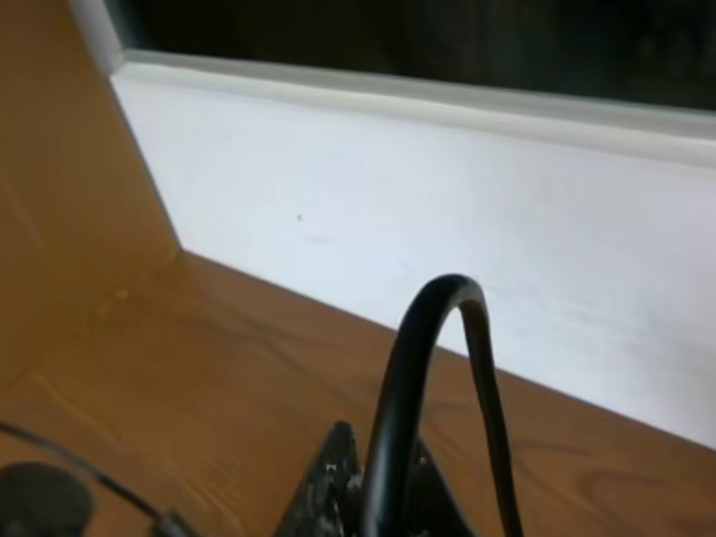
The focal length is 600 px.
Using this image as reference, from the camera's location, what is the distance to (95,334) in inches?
41.32

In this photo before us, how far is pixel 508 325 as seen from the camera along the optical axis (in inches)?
30.13

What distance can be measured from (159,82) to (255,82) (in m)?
0.206

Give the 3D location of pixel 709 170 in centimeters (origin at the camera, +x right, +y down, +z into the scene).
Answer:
(30.1, -8.4, 50.8)

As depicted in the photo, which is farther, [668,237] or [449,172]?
[449,172]

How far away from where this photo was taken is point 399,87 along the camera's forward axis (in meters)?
0.678

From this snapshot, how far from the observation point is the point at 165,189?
1.079 metres

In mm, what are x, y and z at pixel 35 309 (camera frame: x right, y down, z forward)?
(-531, 67, 984)

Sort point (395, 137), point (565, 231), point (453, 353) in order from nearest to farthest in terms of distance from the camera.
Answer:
point (565, 231) < point (395, 137) < point (453, 353)

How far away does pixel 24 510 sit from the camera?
0.313 meters

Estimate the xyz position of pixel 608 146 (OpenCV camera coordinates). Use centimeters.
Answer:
(23.1, -11.3, 55.0)

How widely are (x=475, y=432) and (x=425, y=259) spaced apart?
0.749 feet

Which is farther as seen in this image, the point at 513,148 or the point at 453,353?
the point at 453,353

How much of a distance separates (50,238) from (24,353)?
0.648ft

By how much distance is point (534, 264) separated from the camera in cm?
68.2

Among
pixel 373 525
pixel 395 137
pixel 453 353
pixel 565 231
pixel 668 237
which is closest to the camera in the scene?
pixel 373 525

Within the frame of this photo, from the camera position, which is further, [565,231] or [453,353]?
[453,353]

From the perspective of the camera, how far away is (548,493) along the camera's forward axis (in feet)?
2.228

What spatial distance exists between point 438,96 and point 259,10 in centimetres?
28.3

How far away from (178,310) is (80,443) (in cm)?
27.8

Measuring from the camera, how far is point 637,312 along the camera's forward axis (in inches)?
25.12

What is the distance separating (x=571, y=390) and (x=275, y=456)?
1.284 feet

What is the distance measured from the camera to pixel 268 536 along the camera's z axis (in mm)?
702
